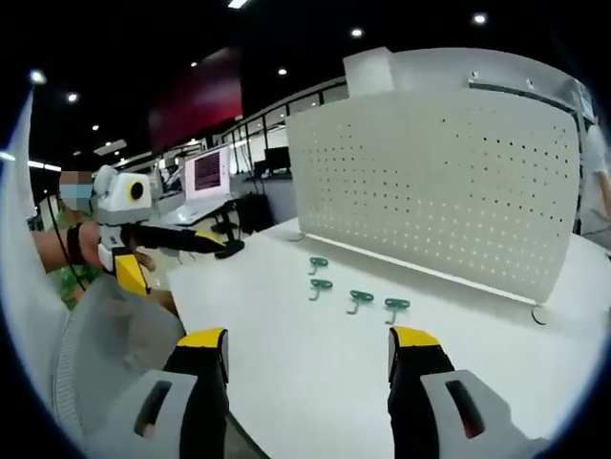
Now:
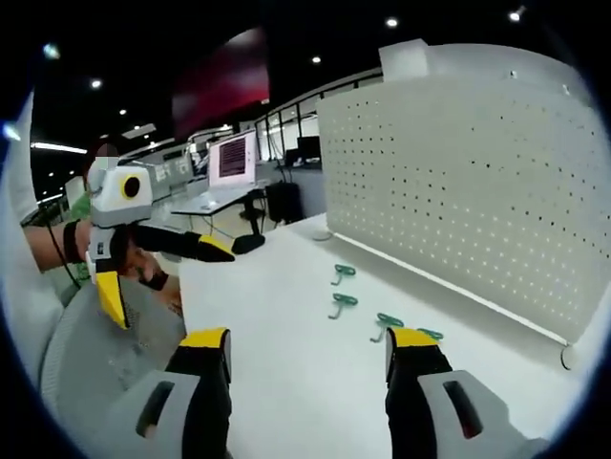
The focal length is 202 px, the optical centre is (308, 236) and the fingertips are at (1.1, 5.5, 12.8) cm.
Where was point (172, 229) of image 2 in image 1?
[171, 228]
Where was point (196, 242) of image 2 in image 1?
[192, 237]
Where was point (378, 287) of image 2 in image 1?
[349, 273]
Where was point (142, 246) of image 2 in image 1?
[143, 244]
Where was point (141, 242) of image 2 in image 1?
[142, 240]
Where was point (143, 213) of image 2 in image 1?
[145, 214]
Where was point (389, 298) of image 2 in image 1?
[360, 281]
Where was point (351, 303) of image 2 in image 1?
[327, 286]
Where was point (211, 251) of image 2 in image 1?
[207, 244]
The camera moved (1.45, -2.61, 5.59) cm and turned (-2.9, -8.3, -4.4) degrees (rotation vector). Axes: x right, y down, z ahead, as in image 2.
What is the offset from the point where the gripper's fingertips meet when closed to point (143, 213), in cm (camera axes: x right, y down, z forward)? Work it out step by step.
Same point in image 1: (145, 214)
Lens distortion: significant, but it mostly cancels in the depth
Corrected for the turn = (145, 214) rotated by (2.9, 8.3, 4.4) degrees = (190, 196)
Shift in x = 190 - 143 = 47 px
Pixels from centre = 190 - 308 = -118 px
Depth = (focal length × move right - pixels from centre × move ahead) / shift = (202 × 1.45 - (-118) × 5.59) / 47 = (292.9 - (-659.62)) / 47 = 952.52 / 47 = 20.3 cm
Right of the camera ≈ -22.2 cm
Down from the camera ≈ -3.1 cm
Offset = (right, down, depth) - fingertips = (-22.2, -3.1, 20.3) - (1.1, 5.5, 12.8) = (-23.3, -8.6, 7.5) cm
Is that point where the fingertips would close? no
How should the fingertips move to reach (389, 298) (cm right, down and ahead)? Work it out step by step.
Same point in image 1: (360, 281)
Lens distortion: too large to triangulate
Depth ≈ 31.6 cm
Right of the camera ≈ 13.7 cm
Down from the camera ≈ 10.6 cm
Offset = (right, down, depth) - fingertips = (13.7, 10.6, 31.6) - (1.1, 5.5, 12.8) = (12.6, 5.1, 18.8) cm
Is that point where the fingertips would close? no
